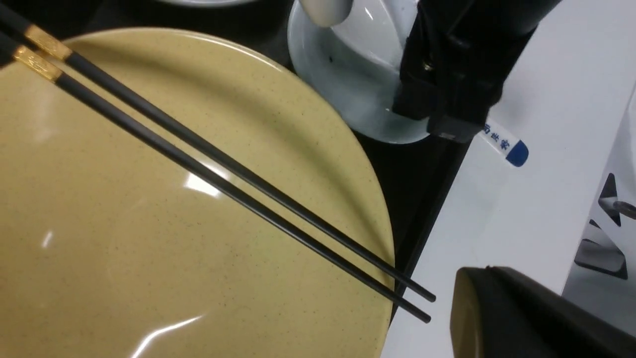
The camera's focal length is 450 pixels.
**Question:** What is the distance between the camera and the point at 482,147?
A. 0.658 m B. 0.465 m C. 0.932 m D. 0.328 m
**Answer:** D.

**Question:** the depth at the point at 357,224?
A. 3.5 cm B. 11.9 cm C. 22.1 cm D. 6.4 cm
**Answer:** C.

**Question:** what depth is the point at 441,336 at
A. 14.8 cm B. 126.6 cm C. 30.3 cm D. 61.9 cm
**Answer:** C.

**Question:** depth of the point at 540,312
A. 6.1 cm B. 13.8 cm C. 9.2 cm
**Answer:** C.

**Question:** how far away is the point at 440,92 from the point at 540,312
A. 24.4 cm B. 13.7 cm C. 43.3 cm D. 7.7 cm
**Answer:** B.

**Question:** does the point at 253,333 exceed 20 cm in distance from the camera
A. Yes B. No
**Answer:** A.

